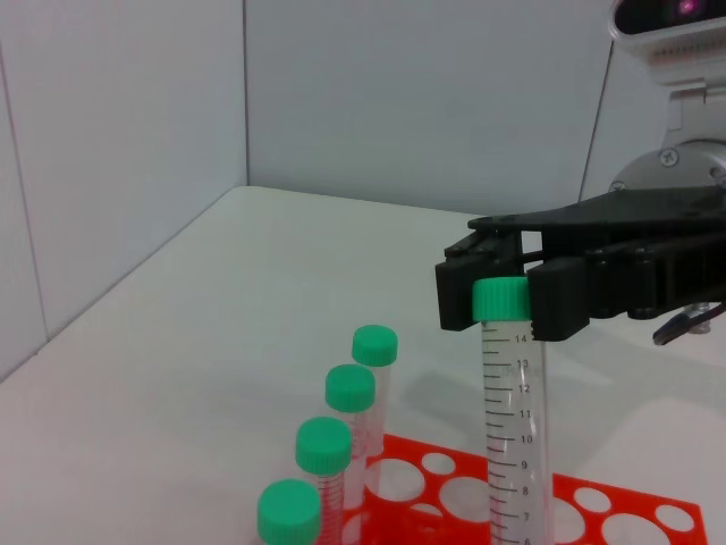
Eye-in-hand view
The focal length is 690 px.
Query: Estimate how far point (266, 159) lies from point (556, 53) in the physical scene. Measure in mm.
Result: 339
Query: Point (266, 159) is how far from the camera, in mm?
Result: 813
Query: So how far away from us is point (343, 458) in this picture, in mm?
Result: 250
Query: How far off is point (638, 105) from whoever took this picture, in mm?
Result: 725
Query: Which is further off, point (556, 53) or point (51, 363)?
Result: point (556, 53)
